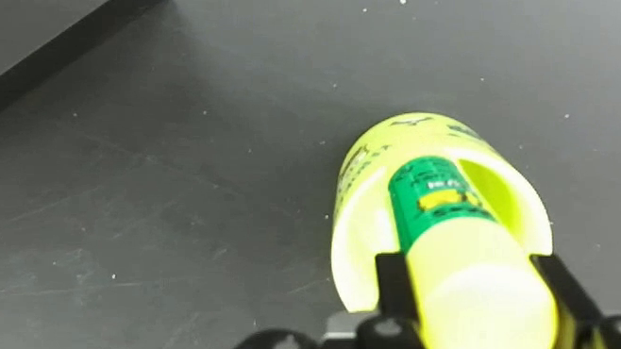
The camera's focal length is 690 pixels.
lens-to-point at column 237, row 228 distance:
14.5 inches
measured depth of the point at column 136, row 41:
13.7 inches
the point at column 234, row 94 distance to camera:
13.9 inches
